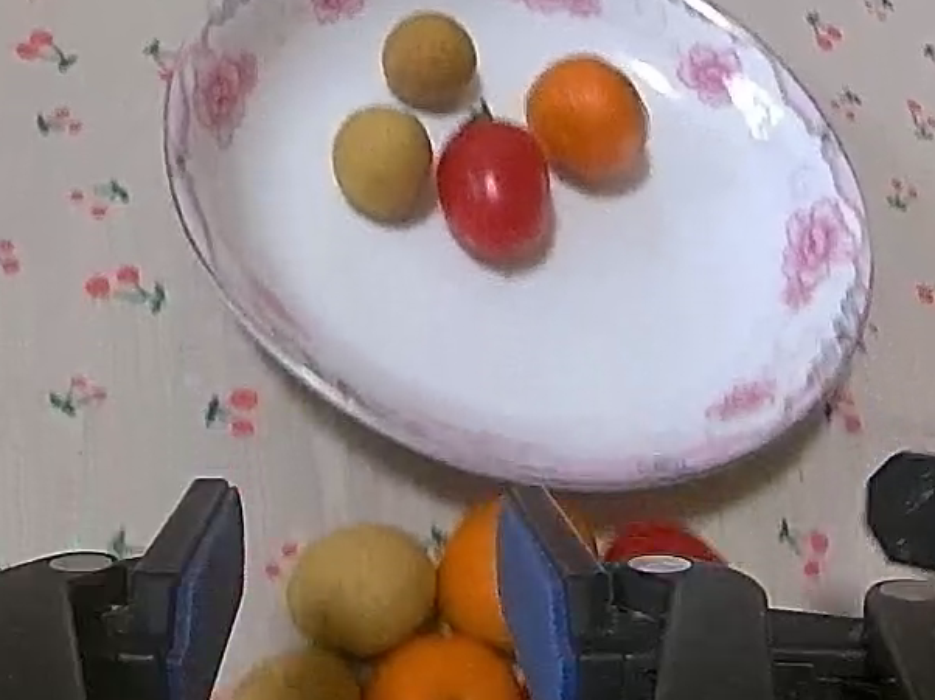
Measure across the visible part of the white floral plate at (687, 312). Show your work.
True size ≈ 18.5 cm
Opposite edges: (210, 15), (826, 389)
Size in pixels = √((826 − 210)² + (389 − 15)²) = 721 px
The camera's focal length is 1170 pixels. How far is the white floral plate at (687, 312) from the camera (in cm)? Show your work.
Distance = focal length × true size / size in pixels = 1170 × 18.5 / 721 = 30.0 cm
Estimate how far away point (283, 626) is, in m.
0.243
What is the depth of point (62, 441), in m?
0.258
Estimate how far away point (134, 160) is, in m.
0.313
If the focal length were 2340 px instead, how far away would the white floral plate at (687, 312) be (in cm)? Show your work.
Distance = focal length × true size / size in pixels = 2340 × 18.5 / 721 = 60.0 cm
